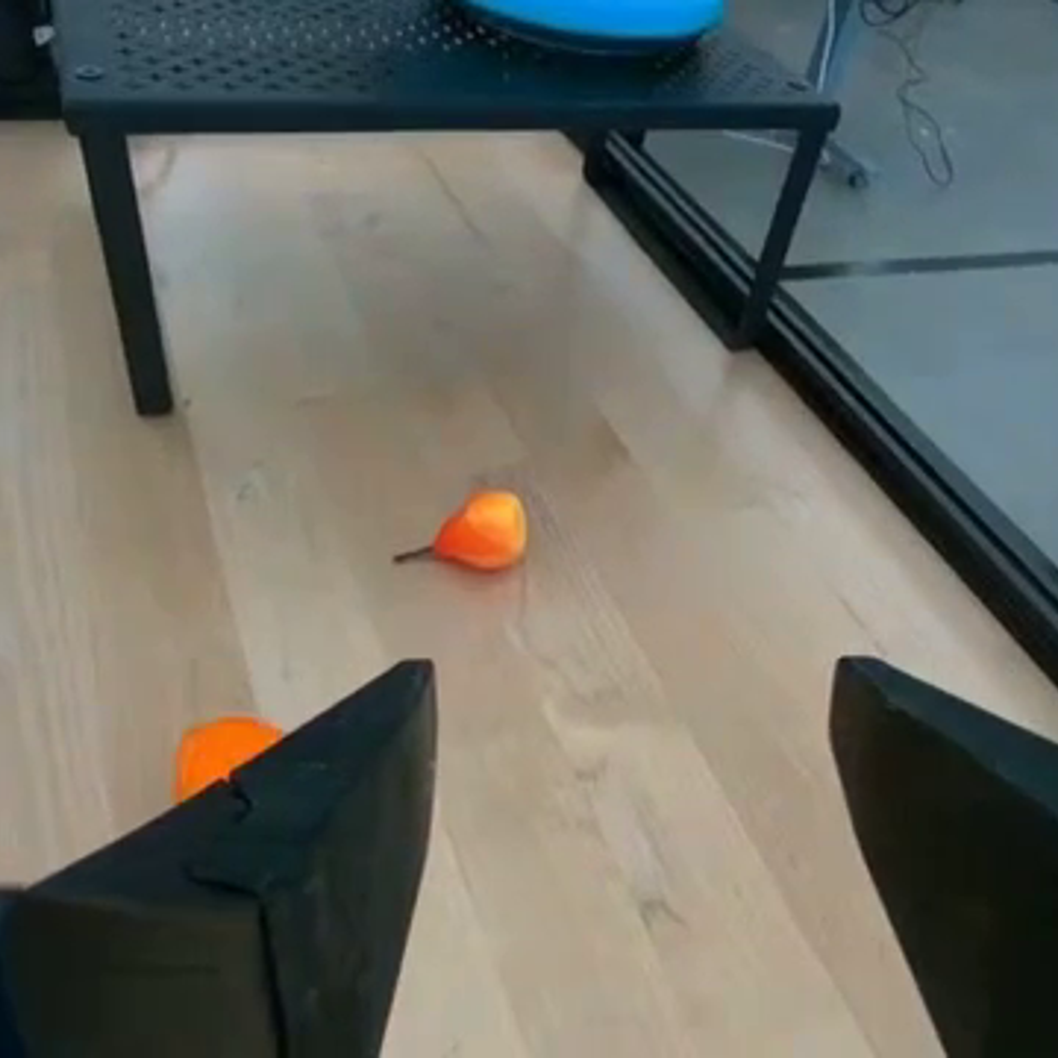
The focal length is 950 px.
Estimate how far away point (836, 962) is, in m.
0.287
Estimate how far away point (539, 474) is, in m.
0.425
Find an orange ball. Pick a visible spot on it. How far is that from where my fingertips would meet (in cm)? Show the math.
Where the fingertips would meet: pixel (630, 696), depth ≈ 10.9 cm
Orange ball: pixel (230, 739), depth ≈ 27.2 cm
Forward = object depth - fingertip depth = 27.2 - 10.9 = 16.3 cm
Right of the fingertips ≈ -9.9 cm
Down from the fingertips ≈ 4.0 cm
Distance = √(forward² + right² + down²) = √(16.3² + (-9.9)² + 4.0²) = 19.5 cm
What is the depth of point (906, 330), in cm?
235.8
